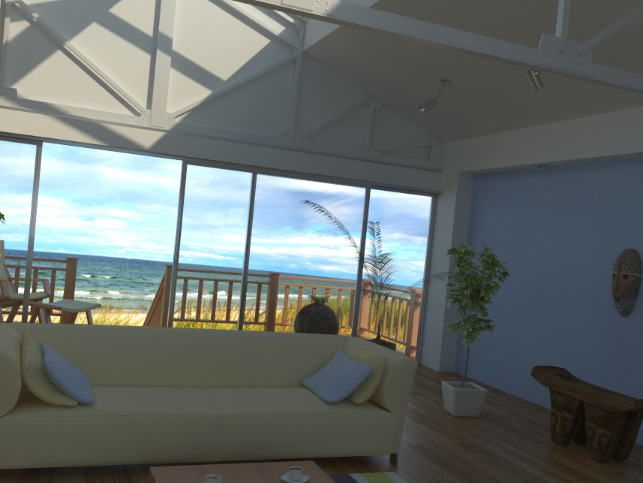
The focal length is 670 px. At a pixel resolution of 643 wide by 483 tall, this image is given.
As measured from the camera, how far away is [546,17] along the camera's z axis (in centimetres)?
457

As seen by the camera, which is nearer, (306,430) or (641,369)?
(306,430)

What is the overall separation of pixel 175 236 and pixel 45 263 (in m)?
6.73

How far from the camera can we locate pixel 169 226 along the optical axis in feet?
42.5

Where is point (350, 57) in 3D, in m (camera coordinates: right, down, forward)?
(0.28, -1.81, 6.58)

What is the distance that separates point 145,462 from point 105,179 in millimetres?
9954

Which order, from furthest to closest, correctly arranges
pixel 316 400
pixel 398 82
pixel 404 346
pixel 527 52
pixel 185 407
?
pixel 404 346 → pixel 398 82 → pixel 316 400 → pixel 185 407 → pixel 527 52

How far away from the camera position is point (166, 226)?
12941mm

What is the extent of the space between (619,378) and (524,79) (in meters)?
2.52

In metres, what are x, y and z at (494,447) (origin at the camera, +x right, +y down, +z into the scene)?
(1.19, 1.42, 4.58)

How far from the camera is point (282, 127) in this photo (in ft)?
22.8

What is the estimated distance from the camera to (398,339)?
7.57m

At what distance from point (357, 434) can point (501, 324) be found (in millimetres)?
3271

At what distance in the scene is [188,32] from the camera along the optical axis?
258 inches

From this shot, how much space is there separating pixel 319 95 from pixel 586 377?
381cm

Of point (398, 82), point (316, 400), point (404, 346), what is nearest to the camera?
point (316, 400)

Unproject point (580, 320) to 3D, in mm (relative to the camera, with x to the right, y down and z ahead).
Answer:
(2225, 678, 5717)

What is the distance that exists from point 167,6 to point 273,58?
45.3 inches

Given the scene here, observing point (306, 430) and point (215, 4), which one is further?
point (215, 4)

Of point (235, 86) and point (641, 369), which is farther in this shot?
point (235, 86)

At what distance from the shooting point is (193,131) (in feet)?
21.5

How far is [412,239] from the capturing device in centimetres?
760

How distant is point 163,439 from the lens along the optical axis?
3428mm
